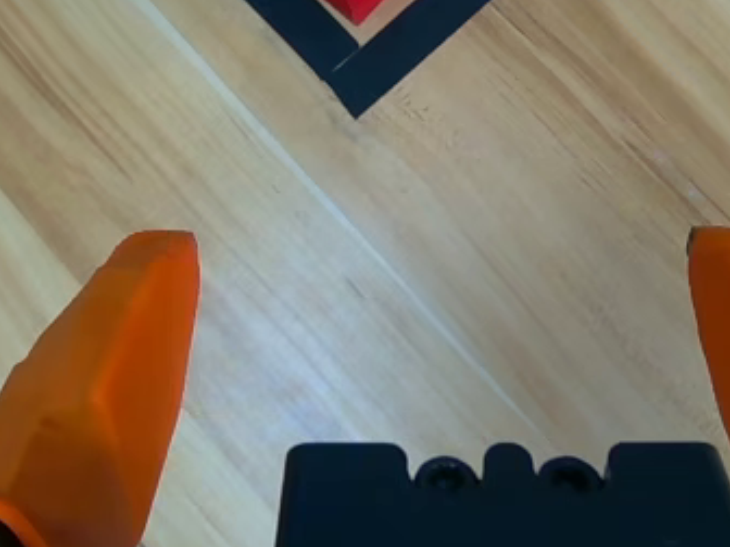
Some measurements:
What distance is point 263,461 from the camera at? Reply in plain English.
Along the camera's viewing axis, point 263,461 is 31.9 cm out.
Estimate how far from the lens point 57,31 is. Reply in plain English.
Point 57,31 appears at a camera distance of 33.4 cm.
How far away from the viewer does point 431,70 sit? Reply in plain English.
The scene depth at point 431,70 is 31.7 cm.
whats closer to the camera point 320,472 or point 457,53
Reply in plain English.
In the depth comparison of point 320,472 and point 457,53, the closer one is point 320,472.
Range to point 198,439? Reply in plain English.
Point 198,439 is at a depth of 32.2 cm.
